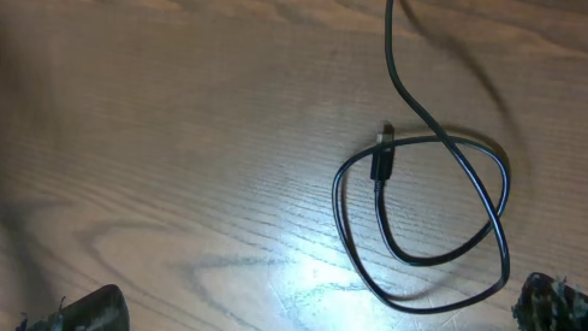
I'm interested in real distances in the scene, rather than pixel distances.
Q: What's the distance between the point at (x=581, y=34) and the point at (x=206, y=217)?
A: I get 29.7cm.
Q: Estimate the distance that separates the point at (x=286, y=277) and the point at (x=325, y=219).
A: I get 6.0cm.
Q: Estimate depth: the point at (x=325, y=219).
A: Roughly 30.0cm.
Q: Under 80cm from the camera, the point at (x=64, y=267)? Answer yes or no.
A: Yes
Q: Is the point at (x=581, y=34) or the point at (x=206, y=217) the nearer one?
A: The point at (x=581, y=34), by the look of it.
